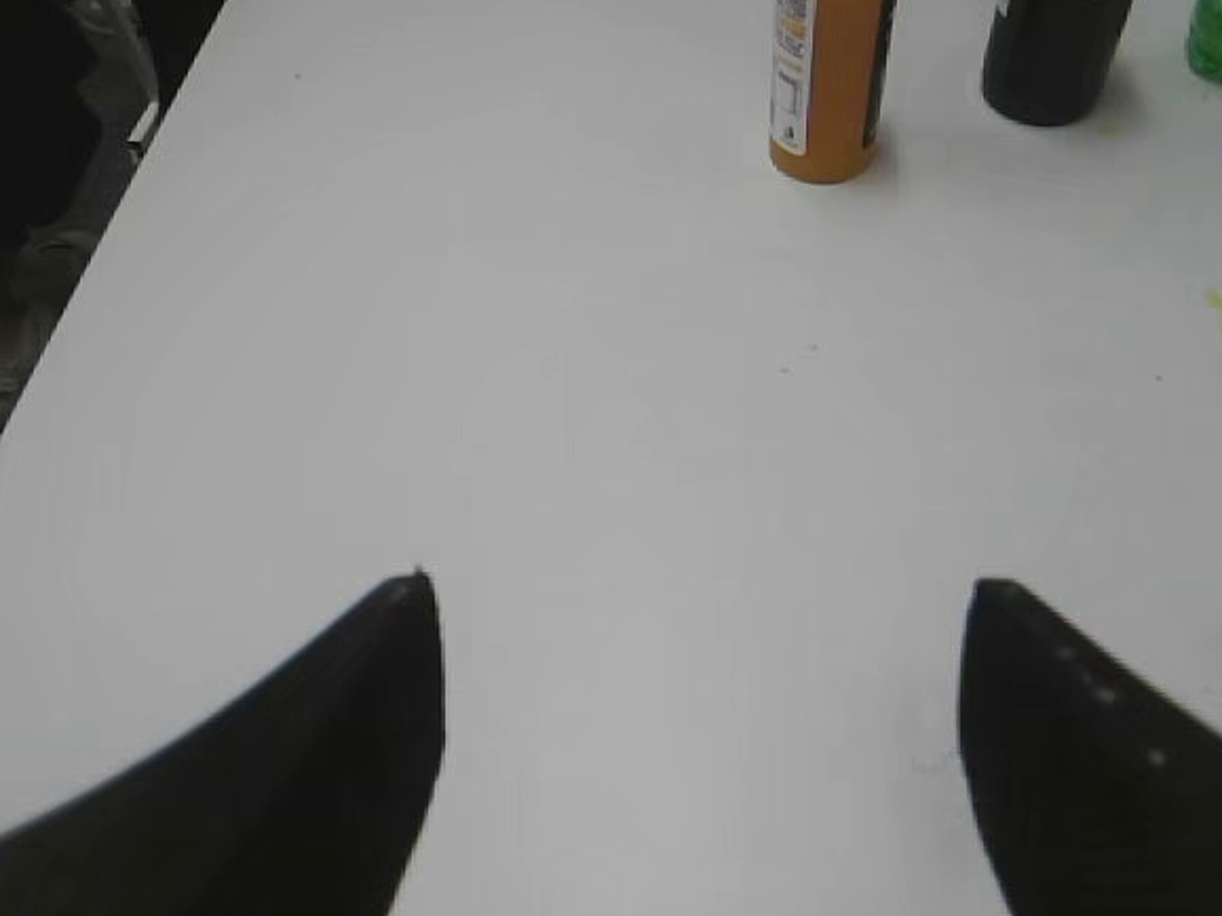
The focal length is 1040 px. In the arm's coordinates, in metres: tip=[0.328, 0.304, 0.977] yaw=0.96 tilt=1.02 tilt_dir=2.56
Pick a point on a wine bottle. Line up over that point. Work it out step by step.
Wine bottle: at (1064, 11)
Going straight down, the gripper lands: below the image
Offset right in the image ≈ 0.163 m
Offset up in the image ≈ 0.372 m
Image right, in the arm's axes = (cos(yaw), sin(yaw)) = (cos(0.96), sin(0.96)) = (0.574, 0.819)
Image up, in the arm's axes = (-sin(yaw), cos(yaw)) = (-0.819, 0.574)
Move = offset right × image right + offset up × image up = 0.163 × (0.574, 0.819) + 0.372 × (-0.819, 0.574) = (-0.211, 0.347) m
Goal = tip + move = (0.328, 0.304) + (-0.211, 0.347) = (0.117, 0.651) m
Length of the move = √((-0.211)² + 0.347²) = 0.406 m
Lined up before moving (within 0.02 m)? 0.406 ≥ 0.02, so no
